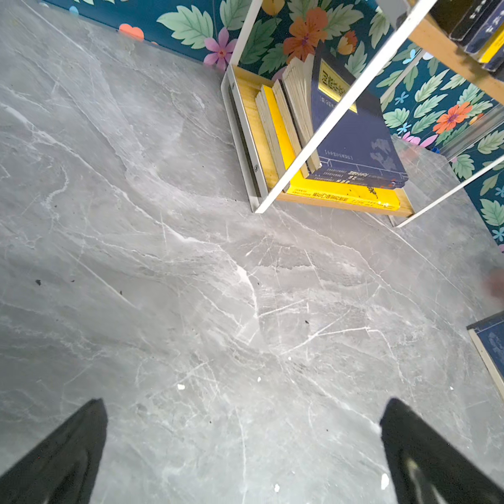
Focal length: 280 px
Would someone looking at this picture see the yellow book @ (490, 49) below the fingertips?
No
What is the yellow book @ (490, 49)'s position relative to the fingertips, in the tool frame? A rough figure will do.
Right: 18cm, up: 12cm, forward: 18cm
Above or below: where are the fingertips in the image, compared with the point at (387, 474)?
Above
